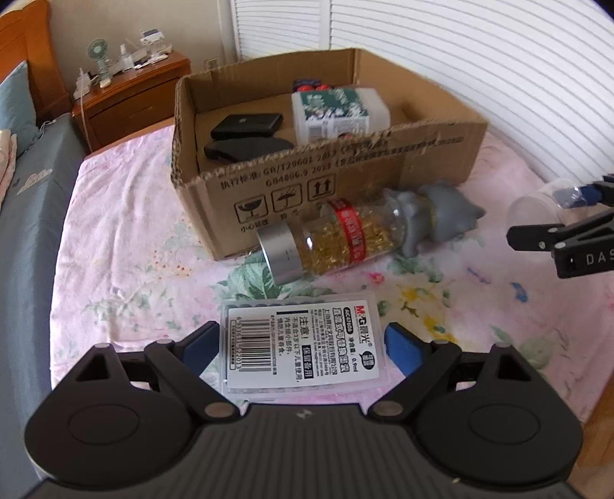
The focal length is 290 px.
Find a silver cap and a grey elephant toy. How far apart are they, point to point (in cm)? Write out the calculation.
Silver cap: pixel (278, 245), depth ≈ 16.6 cm
Grey elephant toy: pixel (438, 212), depth ≈ 18.3 cm
Offset in the image plane ≈ 11.2 cm
Depth offset = 18.3 - 16.6 = 1.7 cm
Distance = sqrt(offset in the image plane^2 + depth offset^2) = sqrt(11.2^2 + 1.7^2) = 11.3 cm
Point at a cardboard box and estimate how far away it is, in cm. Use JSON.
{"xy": [433, 139], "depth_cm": 18.4}
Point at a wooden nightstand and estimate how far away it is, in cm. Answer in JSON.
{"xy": [139, 98], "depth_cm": 79.4}
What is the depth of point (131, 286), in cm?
19.7
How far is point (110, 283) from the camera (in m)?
0.20
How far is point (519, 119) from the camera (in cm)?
35.0
